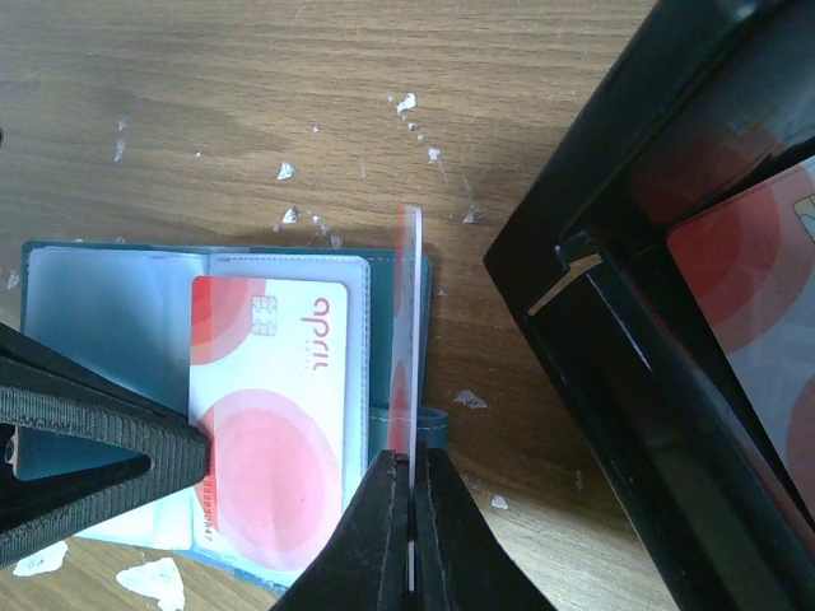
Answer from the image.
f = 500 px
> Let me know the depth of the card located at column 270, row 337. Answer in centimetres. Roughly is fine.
14 cm
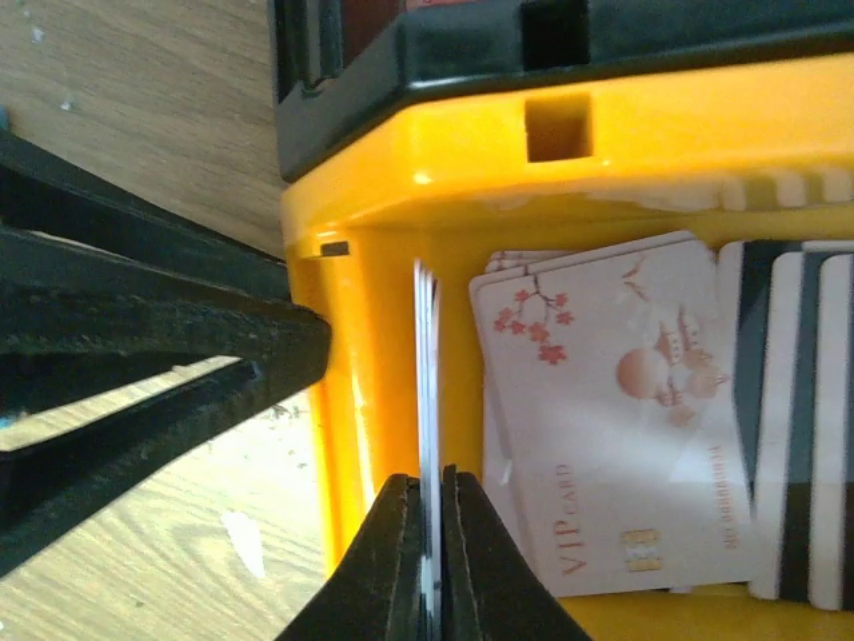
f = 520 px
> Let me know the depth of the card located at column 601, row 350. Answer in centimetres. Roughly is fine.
13 cm
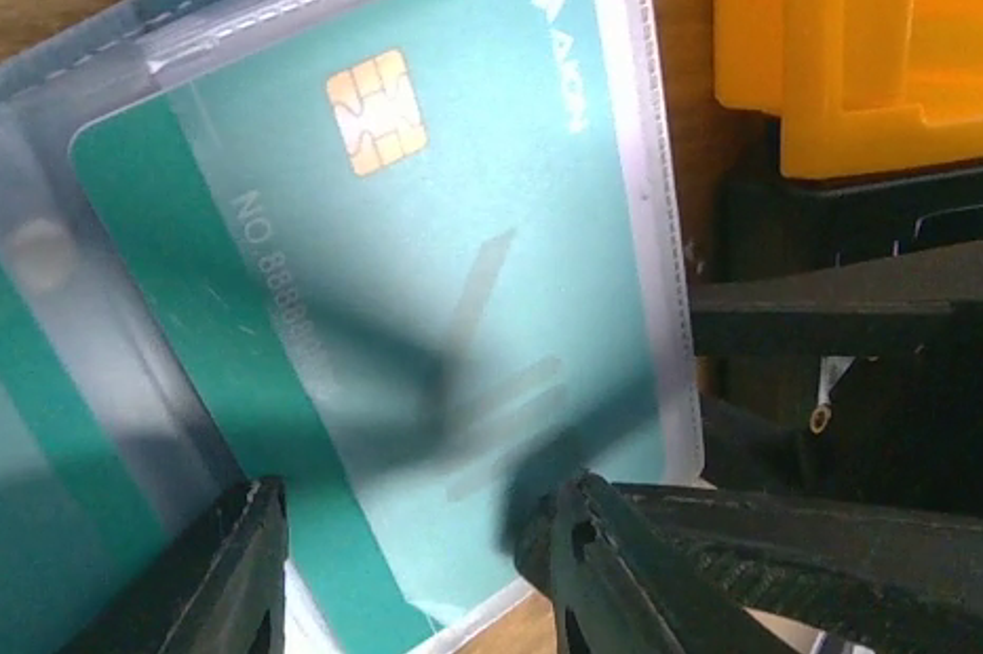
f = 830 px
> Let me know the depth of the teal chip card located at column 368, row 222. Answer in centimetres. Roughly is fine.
9 cm
